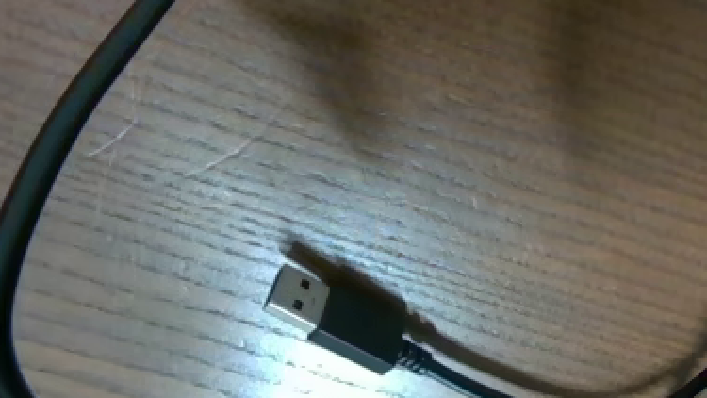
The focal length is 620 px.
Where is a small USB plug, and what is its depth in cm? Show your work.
Location: (353, 321)
Endpoints: (275, 285), (406, 347)
Span in pixels = sqrt((406 - 275)^2 + (347 - 285)^2) = 145 px
Actual span ≈ 3.5 cm
Distance from the camera = focal length * actual span / span in pixels = 620 * 3.5 / 145 = 15.0 cm
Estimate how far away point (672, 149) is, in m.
0.142
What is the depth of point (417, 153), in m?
0.138
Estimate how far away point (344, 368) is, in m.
0.160
